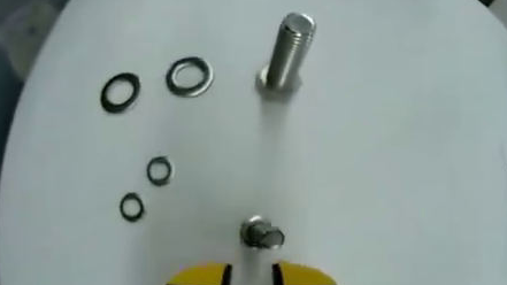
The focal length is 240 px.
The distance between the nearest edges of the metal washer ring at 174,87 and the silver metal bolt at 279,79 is 0.03 meters.
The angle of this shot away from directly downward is 19 deg.
